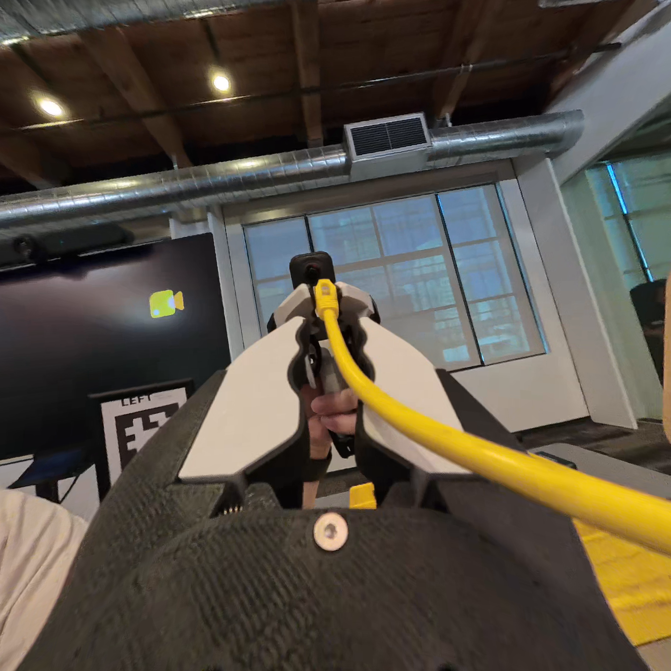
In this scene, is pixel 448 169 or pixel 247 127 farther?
pixel 448 169

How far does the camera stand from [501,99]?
292.1 cm

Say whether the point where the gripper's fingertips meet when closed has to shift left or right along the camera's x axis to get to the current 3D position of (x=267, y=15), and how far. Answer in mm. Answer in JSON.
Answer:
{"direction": "left", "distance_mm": 464}

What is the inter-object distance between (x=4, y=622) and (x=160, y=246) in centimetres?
158.1

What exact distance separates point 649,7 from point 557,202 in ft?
4.170

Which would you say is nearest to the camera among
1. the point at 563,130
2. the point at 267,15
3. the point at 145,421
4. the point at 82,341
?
the point at 145,421

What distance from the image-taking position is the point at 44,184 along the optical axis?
8.185 ft

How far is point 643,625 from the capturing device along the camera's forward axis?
0.802 ft

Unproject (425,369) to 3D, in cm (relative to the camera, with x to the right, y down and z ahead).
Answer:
(3.0, 1.1, 9.4)

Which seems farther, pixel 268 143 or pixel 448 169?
pixel 448 169

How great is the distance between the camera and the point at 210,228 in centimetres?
267.2

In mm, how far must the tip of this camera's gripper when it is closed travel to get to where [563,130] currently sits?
3630

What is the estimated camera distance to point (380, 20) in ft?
6.791

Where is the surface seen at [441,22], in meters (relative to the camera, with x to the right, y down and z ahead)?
(0.824, -2.419, 2.179)

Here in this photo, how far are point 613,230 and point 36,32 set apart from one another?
497.3 centimetres

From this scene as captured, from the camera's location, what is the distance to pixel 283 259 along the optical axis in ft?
10.282

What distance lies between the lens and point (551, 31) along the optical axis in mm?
2409

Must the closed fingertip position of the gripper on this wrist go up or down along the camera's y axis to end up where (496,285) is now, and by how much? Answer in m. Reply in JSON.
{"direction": "up", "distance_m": 0.556}

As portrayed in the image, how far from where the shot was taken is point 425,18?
212.3 cm

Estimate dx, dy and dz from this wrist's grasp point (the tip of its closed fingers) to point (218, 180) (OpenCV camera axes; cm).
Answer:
(-98.2, -129.8, 223.0)

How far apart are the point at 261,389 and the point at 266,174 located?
2774 millimetres

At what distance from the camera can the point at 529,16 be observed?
7.423 ft

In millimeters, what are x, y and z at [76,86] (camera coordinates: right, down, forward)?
(-1905, -1830, 2069)

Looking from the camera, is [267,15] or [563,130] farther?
[563,130]

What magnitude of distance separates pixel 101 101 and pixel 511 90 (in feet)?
12.221

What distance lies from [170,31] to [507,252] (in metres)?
3.518

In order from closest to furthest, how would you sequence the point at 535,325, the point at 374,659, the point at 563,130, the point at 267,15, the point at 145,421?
the point at 374,659
the point at 145,421
the point at 267,15
the point at 563,130
the point at 535,325
